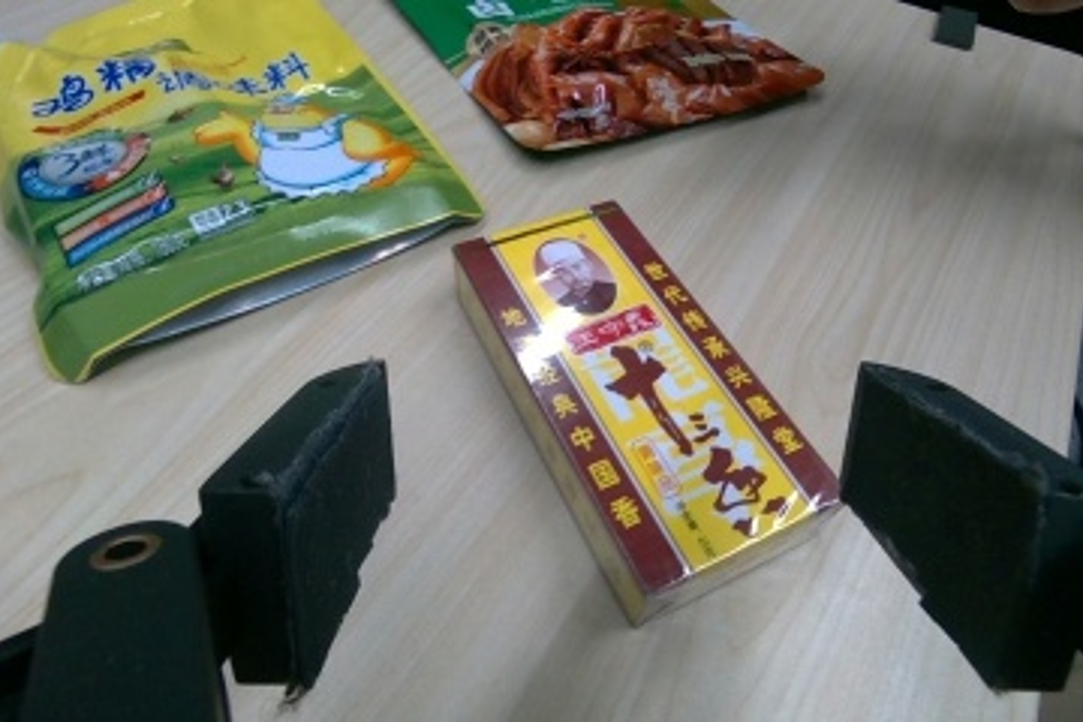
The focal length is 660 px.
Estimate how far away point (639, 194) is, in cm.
26.0
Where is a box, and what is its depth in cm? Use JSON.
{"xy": [696, 482], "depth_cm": 15.7}
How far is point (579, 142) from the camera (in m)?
0.263
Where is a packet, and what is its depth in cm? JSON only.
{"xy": [215, 166], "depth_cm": 21.7}
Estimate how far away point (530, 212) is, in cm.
24.9
